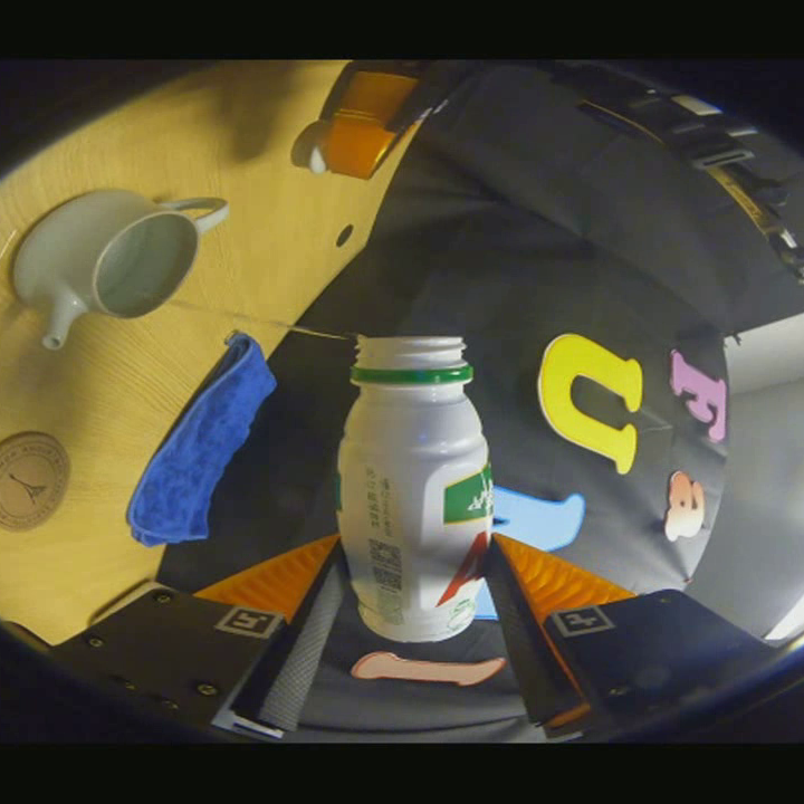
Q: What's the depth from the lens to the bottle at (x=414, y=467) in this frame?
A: About 105 mm from the camera.
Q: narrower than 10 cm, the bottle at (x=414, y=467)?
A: Yes.
